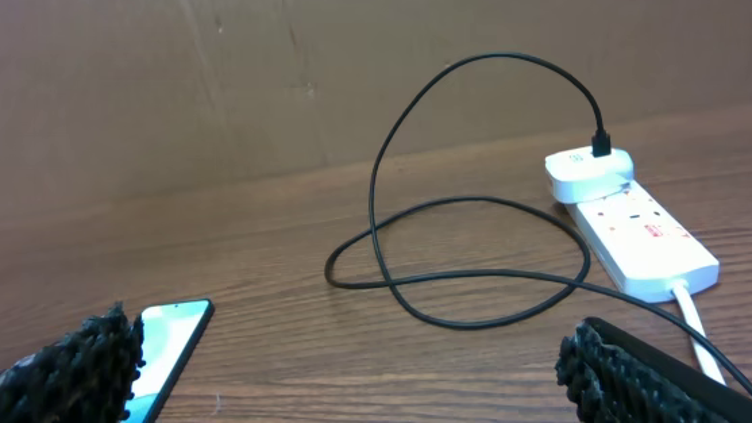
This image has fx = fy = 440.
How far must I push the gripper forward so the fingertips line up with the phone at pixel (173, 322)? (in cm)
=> 23.3 cm
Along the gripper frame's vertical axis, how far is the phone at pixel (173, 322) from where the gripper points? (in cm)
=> down: 21.3 cm
